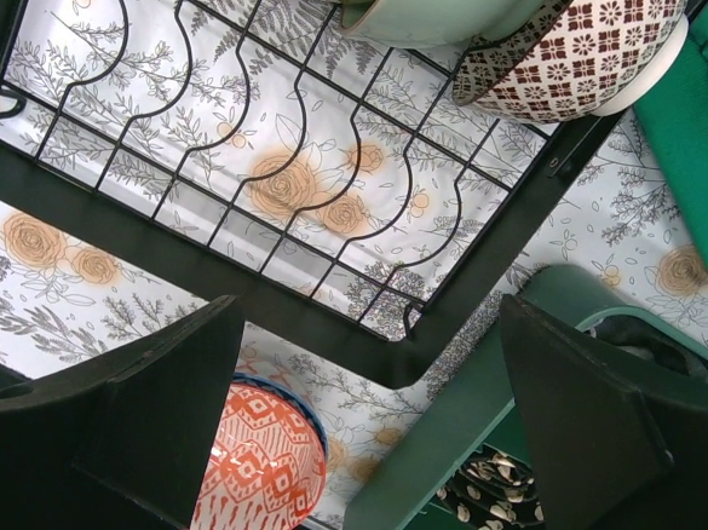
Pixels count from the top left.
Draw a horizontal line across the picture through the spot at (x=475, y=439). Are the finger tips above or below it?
above
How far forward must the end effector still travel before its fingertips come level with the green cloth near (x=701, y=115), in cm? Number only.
13.7
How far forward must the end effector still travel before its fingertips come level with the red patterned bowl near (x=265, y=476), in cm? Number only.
0.8
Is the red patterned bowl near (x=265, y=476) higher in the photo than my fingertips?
no
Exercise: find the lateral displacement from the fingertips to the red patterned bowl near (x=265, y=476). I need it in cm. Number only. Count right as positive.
-7.6
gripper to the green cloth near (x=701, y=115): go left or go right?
right
